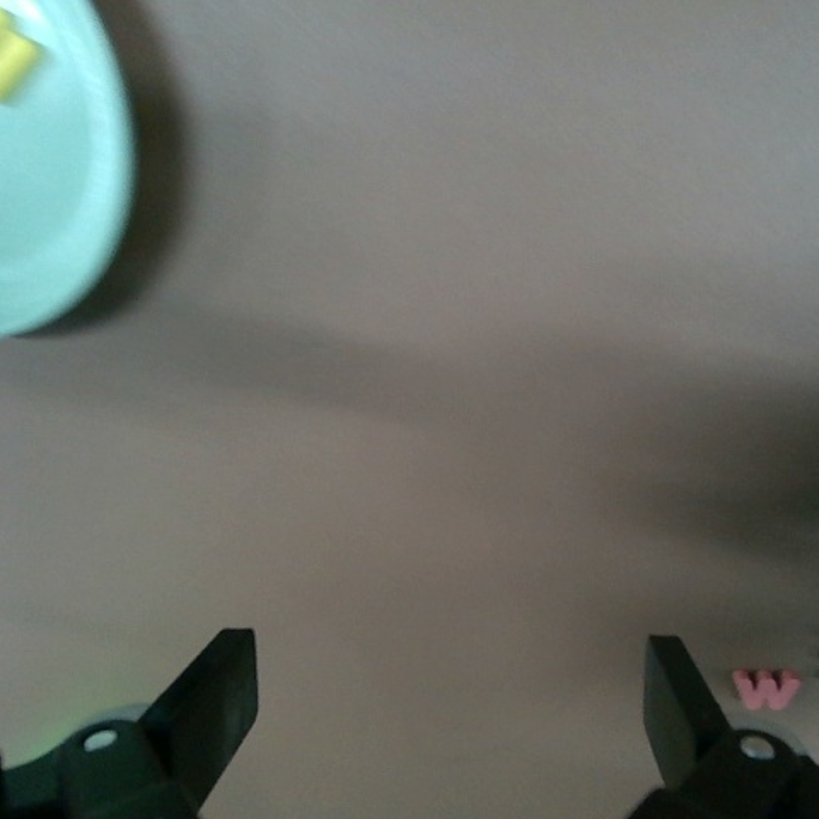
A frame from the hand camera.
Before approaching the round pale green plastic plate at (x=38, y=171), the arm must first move 19 cm to the left and 16 cm up.
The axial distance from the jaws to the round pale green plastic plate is 14 cm.
